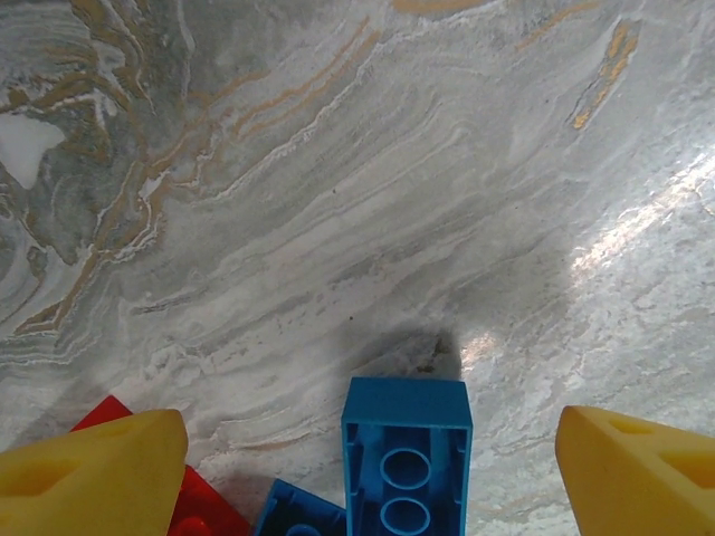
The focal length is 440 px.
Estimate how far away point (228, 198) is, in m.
0.12
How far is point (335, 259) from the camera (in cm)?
11.9
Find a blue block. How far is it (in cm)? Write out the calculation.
Pixel: (406, 427)
Endpoints: (344, 456), (469, 456)
Apparent size = 469 - 344 = 125 px
Real size: about 3.1 cm
Distance = focal length * real size / apparent size = 440 * 3.1 / 125 = 10.9 cm
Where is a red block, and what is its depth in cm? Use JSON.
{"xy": [202, 513], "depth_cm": 14.3}
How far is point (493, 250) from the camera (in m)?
0.11
